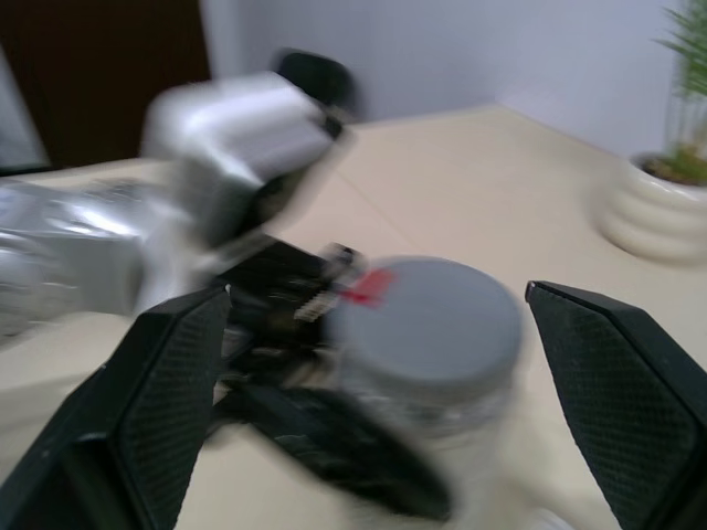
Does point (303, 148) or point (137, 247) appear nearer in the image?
point (303, 148)

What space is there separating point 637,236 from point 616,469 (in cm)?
44.0

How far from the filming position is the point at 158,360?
0.07m

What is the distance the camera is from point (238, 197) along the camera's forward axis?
0.13 meters

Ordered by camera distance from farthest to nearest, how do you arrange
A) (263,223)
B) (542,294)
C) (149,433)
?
1. (263,223)
2. (542,294)
3. (149,433)

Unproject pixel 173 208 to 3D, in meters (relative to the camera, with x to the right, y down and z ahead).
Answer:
(-0.058, -0.019, 0.146)

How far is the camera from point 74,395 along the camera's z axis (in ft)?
0.20

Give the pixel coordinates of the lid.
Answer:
(425, 325)

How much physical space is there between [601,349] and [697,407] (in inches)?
0.72

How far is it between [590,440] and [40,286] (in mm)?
215

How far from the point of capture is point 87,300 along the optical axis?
20.4cm

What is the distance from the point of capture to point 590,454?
0.08m

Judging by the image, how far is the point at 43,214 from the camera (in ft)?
0.60

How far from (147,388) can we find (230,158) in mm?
77

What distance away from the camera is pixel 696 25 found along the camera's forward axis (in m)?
0.36

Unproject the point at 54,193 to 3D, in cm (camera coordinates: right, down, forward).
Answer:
(-13.1, -3.2, 19.3)

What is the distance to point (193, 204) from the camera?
0.14 m

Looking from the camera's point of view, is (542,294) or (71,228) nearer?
(542,294)
